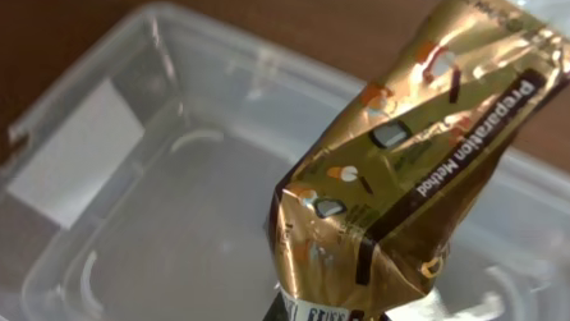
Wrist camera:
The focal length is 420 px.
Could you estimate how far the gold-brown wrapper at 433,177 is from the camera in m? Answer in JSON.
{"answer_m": 0.072}
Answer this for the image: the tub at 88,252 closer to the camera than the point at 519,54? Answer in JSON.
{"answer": false}
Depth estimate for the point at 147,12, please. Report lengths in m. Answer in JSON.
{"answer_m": 0.261}
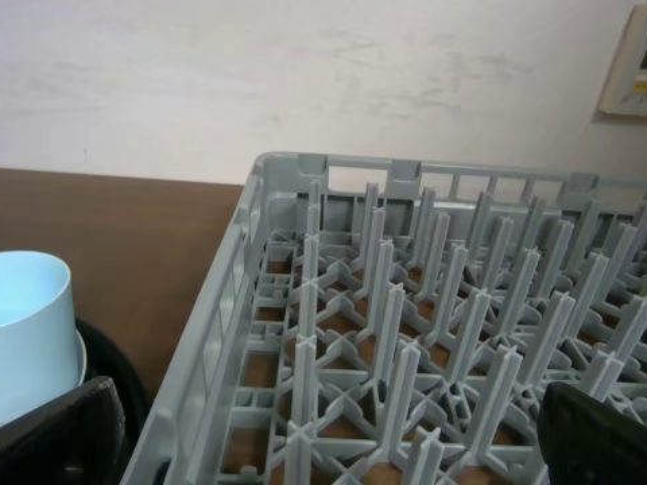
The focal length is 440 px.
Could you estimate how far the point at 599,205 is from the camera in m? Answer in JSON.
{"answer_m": 0.435}
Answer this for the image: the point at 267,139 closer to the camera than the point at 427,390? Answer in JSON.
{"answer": false}
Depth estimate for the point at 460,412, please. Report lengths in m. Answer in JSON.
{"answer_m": 0.286}
